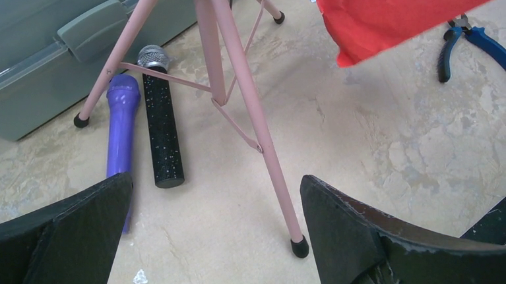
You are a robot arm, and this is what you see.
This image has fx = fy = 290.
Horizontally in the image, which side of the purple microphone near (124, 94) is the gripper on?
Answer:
right
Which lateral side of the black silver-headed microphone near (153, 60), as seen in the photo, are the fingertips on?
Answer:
right
